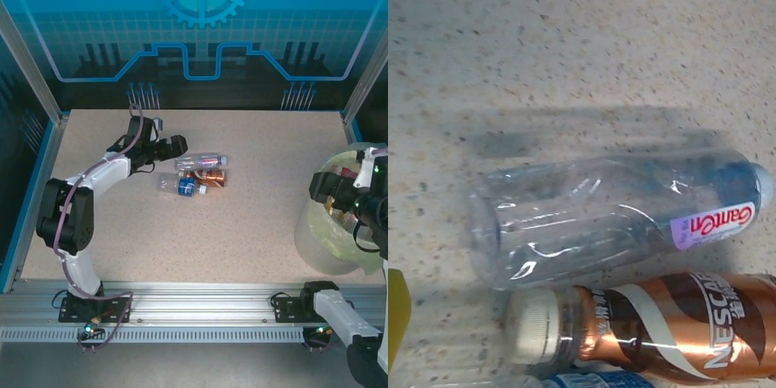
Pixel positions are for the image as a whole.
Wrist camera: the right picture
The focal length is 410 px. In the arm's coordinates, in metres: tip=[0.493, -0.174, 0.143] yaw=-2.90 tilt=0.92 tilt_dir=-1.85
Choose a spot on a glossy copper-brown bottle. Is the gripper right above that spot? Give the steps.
Glossy copper-brown bottle: at (691, 334)
Spot straight below the gripper: (497, 279)
Error right in the image ~ 0.091 m
Error up in the image ~ -0.025 m
Image right, in the arm's axes = (cos(yaw), sin(yaw)) = (cos(-2.90), sin(-2.90)) = (-0.971, -0.239)
Image up, in the arm's axes = (-sin(yaw), cos(yaw)) = (0.239, -0.971)
Move = error right * image right + error up * image up = 0.091 * (-0.971, -0.239) + (-0.025) * (0.239, -0.971) = (-0.094, 0.003) m
Target = tip + move = (0.493, -0.174) + (-0.094, 0.003) = (0.399, -0.171) m
Distance to move = sqrt((-0.094)**2 + 0.003**2) = 0.094 m
Lined up (within 0.02 m)? 0.094 >= 0.02, so no
